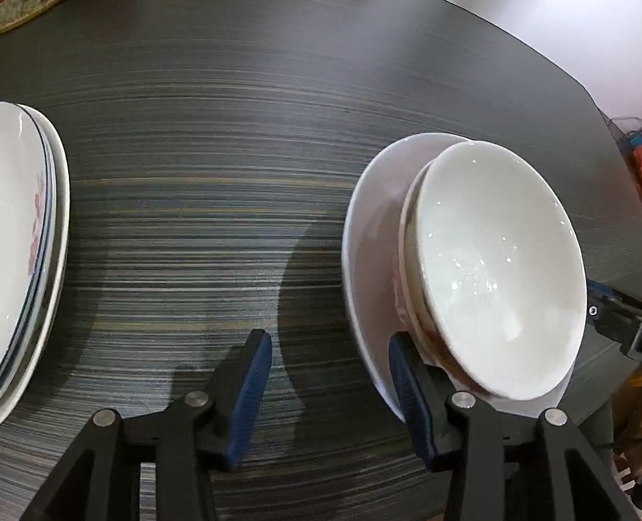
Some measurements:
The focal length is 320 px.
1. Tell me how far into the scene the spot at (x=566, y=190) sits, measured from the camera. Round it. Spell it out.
Twenty-seven centimetres
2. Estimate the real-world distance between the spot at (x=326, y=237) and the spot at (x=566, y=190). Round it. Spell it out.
Thirty centimetres
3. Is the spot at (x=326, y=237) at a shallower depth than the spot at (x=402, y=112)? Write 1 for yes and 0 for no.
1
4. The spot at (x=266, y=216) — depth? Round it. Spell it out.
Sixteen centimetres
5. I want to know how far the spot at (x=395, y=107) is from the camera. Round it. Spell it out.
Twenty-one centimetres
